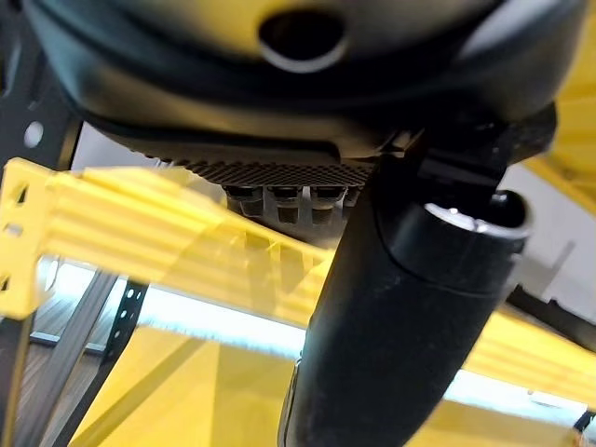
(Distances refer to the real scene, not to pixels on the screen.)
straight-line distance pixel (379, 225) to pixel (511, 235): 0.03 m
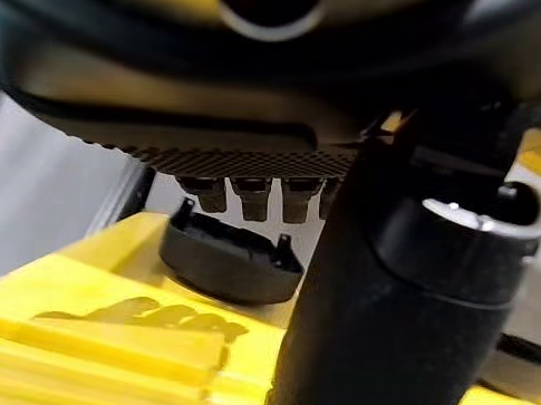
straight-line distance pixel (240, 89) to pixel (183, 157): 0.03 m
